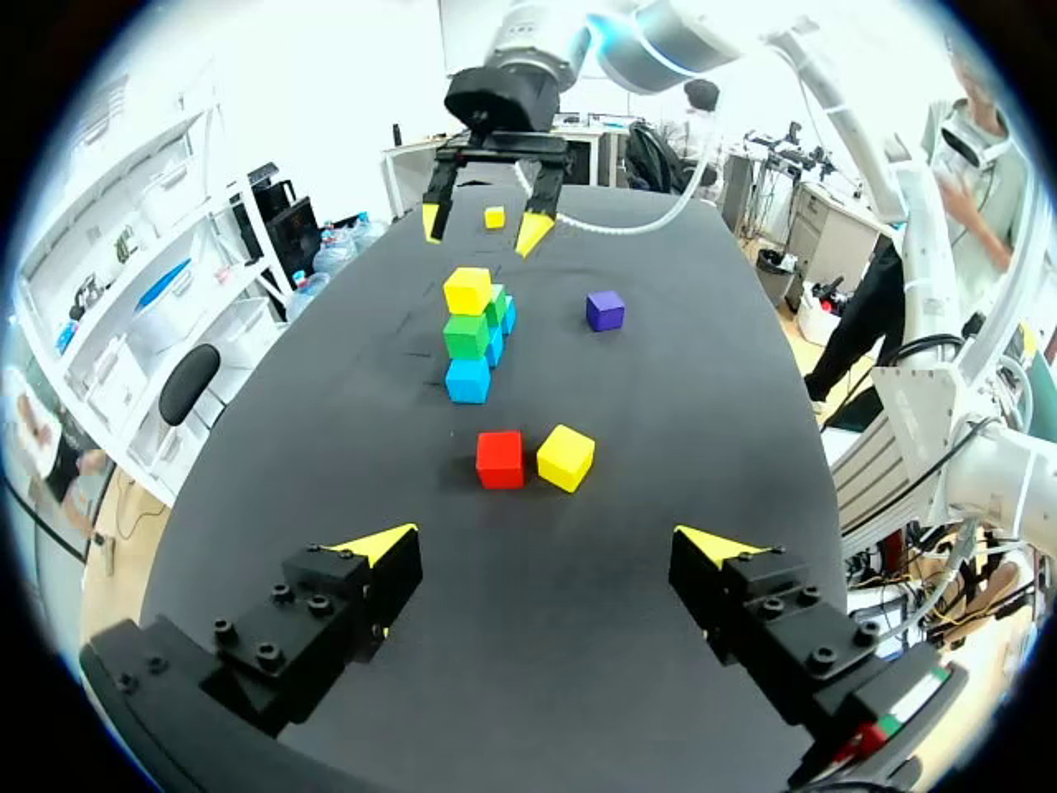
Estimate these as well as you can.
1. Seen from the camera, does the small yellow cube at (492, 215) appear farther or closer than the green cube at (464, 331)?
farther
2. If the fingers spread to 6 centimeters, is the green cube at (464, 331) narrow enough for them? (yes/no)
yes
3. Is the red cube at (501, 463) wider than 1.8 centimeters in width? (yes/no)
yes
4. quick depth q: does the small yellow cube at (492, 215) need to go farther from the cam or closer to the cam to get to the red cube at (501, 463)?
closer
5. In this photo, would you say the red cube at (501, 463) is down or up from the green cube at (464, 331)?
down
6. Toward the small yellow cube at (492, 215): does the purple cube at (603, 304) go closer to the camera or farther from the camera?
farther
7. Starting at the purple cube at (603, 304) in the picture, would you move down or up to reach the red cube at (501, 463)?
down
